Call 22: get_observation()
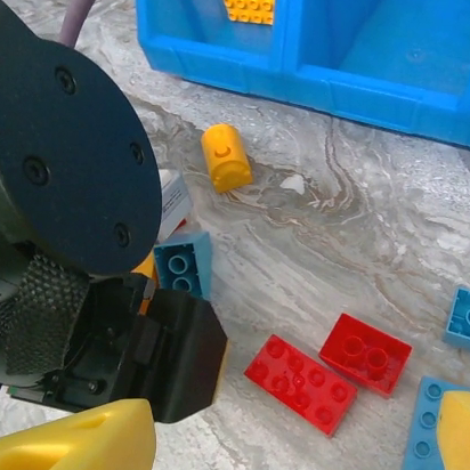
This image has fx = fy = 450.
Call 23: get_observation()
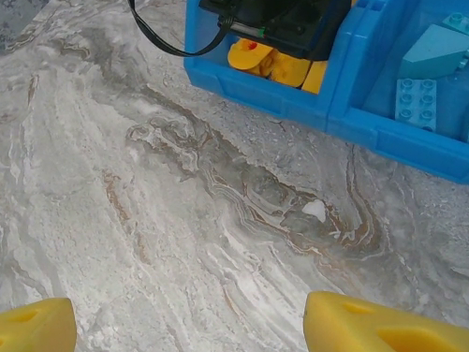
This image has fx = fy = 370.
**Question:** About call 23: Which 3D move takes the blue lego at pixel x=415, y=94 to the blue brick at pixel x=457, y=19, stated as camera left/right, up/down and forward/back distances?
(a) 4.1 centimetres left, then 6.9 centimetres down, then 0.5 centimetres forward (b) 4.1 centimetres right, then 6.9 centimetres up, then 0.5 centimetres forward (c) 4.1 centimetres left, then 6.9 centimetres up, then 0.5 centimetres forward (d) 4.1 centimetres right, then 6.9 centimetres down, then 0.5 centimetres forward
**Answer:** (b) 4.1 centimetres right, then 6.9 centimetres up, then 0.5 centimetres forward

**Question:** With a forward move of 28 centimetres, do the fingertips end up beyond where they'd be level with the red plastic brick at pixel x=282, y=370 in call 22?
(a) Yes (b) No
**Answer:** (a) Yes

